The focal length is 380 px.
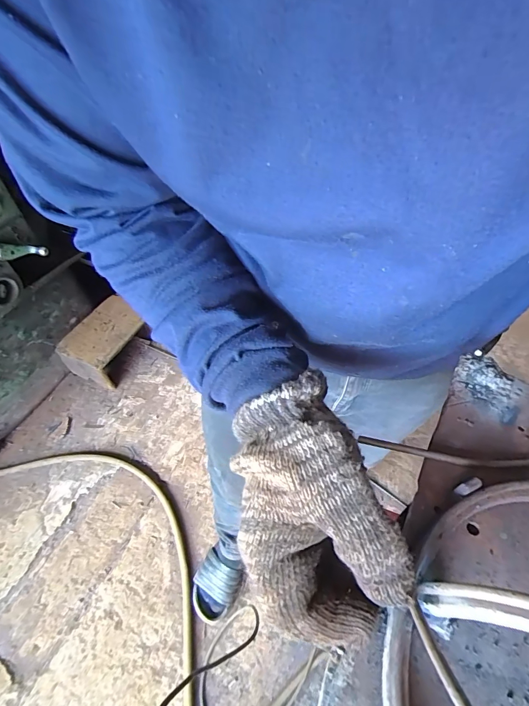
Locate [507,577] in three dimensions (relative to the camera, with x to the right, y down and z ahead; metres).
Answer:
(0.135, 0.125, 0.210)

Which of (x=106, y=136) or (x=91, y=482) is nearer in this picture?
(x=106, y=136)

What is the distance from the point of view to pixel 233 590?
89.4 centimetres

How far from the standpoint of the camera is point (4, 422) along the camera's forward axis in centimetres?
115.9

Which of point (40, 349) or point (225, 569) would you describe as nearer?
point (225, 569)

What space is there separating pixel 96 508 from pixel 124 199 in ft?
3.38

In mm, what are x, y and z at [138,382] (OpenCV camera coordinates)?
(-432, 102, 1295)

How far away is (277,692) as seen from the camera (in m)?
0.81

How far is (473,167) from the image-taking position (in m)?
0.15

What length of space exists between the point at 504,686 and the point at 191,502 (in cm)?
96.4

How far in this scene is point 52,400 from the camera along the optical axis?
4.105 ft

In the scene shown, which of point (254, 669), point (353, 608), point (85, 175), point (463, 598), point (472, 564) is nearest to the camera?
point (463, 598)

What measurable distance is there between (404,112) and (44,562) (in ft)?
3.98

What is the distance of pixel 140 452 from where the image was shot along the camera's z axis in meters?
1.14

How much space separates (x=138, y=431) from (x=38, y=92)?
1.09 meters

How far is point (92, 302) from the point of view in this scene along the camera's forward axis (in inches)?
52.12

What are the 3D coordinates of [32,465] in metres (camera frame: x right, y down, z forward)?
(-0.680, 0.330, 1.106)

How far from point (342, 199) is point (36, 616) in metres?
1.17

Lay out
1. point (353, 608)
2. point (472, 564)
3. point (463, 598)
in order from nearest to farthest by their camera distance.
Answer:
1. point (463, 598)
2. point (353, 608)
3. point (472, 564)

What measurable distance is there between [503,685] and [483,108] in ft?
0.84

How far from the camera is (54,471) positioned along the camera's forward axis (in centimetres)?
109.6

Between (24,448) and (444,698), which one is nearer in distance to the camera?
(444,698)

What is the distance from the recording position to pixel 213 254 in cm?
28.0
